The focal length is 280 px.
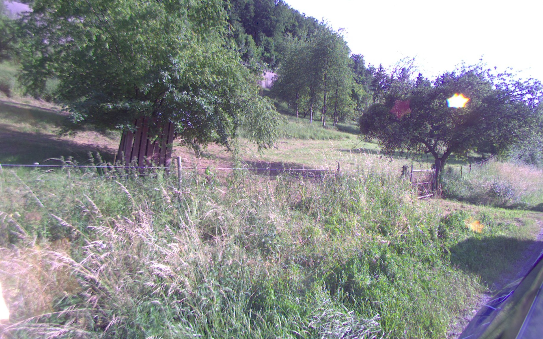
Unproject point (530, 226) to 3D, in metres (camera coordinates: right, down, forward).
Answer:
(6.31, 1.40, 6.75)

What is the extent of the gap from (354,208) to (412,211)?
1.20 m

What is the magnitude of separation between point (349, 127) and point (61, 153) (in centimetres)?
5149

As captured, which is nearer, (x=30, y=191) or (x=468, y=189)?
(x=30, y=191)

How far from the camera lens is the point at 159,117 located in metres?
7.96

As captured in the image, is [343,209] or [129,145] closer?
[343,209]

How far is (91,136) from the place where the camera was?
1222cm

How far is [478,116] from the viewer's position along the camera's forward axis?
1436 centimetres

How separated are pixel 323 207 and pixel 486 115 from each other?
43.8 feet

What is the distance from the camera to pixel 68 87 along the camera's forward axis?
22.8ft

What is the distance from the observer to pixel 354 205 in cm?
662

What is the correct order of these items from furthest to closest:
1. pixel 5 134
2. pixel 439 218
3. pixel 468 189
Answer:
1. pixel 468 189
2. pixel 5 134
3. pixel 439 218

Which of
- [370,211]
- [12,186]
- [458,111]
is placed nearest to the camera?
[12,186]

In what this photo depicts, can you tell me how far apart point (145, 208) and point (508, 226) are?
26.1 ft

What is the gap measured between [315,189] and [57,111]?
5786 mm

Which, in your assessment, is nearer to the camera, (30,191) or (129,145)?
(30,191)

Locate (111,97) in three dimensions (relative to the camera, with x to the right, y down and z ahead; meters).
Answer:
(-4.03, -1.70, 7.24)

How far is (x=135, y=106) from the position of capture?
6787 millimetres

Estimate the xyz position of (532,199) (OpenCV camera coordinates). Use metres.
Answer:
(10.75, 1.31, 11.43)

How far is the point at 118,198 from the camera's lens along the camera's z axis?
12.7 feet

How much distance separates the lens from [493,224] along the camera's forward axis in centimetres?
652

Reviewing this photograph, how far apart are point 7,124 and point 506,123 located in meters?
21.6

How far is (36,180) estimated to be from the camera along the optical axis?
19.4ft
